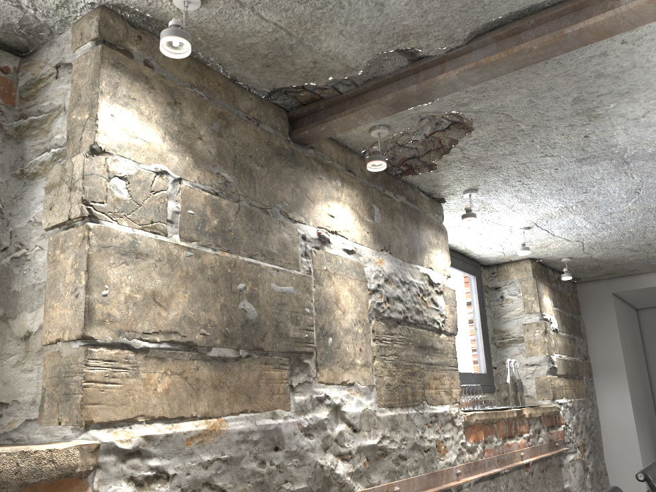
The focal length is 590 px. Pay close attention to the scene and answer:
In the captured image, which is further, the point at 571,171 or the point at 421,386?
the point at 571,171

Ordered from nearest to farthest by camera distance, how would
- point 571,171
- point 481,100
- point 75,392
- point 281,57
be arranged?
point 75,392 → point 281,57 → point 481,100 → point 571,171

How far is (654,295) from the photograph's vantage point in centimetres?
557

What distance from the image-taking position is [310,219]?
210 cm

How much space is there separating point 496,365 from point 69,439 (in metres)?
3.65

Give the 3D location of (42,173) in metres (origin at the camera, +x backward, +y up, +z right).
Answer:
(-1.54, 0.19, -0.74)

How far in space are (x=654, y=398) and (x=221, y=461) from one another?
19.7ft

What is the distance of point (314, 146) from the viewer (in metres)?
2.21

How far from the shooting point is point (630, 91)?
2.09 m

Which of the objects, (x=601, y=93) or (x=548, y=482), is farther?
(x=548, y=482)

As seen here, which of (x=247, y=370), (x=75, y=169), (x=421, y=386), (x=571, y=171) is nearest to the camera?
(x=75, y=169)

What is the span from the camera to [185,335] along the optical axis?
4.98 feet

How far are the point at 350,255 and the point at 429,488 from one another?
0.99 metres

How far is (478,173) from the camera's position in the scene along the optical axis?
2772 millimetres

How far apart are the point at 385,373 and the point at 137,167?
50.6 inches

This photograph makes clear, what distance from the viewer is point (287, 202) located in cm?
200

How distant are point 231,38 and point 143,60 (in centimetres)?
26

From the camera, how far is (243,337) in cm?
169

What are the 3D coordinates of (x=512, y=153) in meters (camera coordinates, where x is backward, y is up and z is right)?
(-2.56, 0.40, 0.80)

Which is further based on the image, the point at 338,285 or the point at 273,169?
the point at 338,285

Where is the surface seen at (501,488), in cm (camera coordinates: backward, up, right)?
(-303, -125, 89)

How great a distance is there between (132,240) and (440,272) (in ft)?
6.02

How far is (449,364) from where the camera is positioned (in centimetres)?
282
